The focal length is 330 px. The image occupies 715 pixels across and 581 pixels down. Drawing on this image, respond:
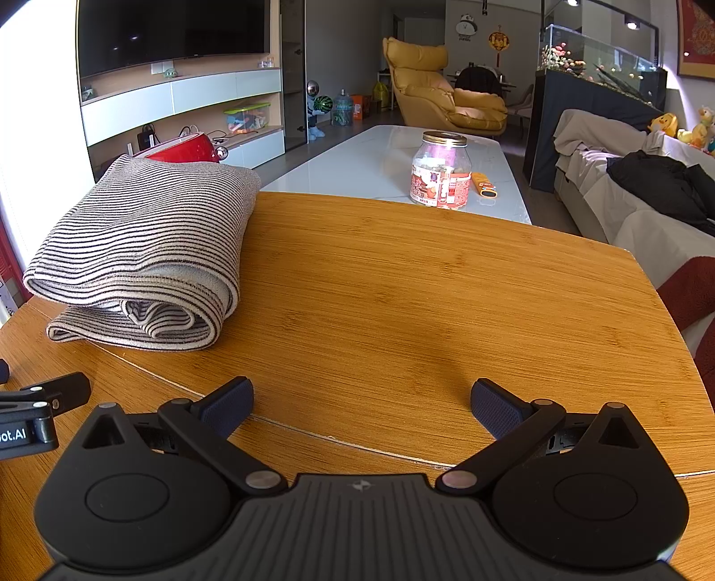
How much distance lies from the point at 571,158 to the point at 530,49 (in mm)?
4301

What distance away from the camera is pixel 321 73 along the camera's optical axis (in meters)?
3.085

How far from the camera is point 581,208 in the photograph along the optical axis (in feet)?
4.513

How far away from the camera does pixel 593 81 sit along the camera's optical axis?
148.2cm

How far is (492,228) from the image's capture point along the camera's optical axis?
0.300 meters

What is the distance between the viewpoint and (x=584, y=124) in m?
1.474

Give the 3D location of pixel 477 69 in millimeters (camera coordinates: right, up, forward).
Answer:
(1303, 2636, 2920)

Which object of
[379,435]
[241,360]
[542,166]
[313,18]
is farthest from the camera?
[313,18]

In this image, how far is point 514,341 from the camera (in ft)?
0.604

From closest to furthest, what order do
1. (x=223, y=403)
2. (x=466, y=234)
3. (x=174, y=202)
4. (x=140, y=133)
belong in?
(x=223, y=403), (x=174, y=202), (x=466, y=234), (x=140, y=133)

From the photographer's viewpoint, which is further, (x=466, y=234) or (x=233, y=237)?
(x=466, y=234)

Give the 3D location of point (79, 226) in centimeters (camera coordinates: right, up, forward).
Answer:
(-20.1, 5.5, 16.9)

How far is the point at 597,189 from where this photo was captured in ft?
3.576

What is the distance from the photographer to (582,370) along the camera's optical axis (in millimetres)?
164

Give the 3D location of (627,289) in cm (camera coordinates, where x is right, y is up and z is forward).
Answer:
(23.7, 1.2, 22.8)

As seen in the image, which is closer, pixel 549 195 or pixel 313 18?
pixel 549 195

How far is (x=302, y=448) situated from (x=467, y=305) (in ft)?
0.446

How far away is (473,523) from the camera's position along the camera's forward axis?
0.045 meters

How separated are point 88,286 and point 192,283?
0.080m

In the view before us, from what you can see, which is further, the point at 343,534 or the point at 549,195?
the point at 549,195

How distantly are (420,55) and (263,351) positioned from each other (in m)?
2.779

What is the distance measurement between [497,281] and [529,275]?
34 mm

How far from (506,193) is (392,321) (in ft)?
2.265
